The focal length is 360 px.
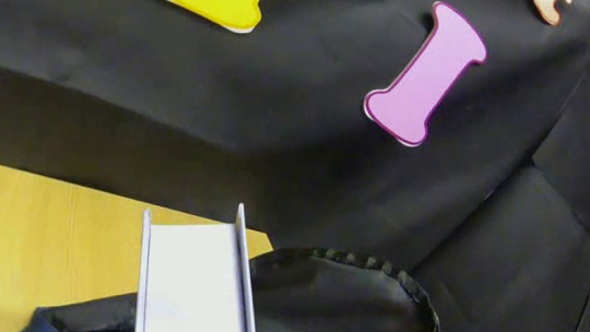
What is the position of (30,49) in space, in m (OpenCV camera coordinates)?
(-0.300, -0.183, 0.318)

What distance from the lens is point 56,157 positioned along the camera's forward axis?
0.43 meters

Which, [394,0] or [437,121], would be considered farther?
[437,121]

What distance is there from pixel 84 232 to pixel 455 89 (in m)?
0.66

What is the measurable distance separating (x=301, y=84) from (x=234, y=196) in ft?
0.86

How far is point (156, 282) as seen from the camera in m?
0.11

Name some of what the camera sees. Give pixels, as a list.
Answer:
- schoolbag [335,319]

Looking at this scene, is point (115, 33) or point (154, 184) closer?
point (115, 33)

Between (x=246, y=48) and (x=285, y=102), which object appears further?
(x=285, y=102)

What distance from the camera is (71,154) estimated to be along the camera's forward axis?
0.44 metres

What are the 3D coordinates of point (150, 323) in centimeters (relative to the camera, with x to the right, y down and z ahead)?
(-4.6, 5.8, 9.6)

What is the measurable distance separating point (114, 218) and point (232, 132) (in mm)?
240

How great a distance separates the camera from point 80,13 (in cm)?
32.6

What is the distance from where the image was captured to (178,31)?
1.312ft

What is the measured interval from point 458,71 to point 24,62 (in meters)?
0.65

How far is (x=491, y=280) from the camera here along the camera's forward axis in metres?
0.69

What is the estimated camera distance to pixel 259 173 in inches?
24.18

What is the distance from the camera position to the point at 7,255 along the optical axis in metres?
0.30
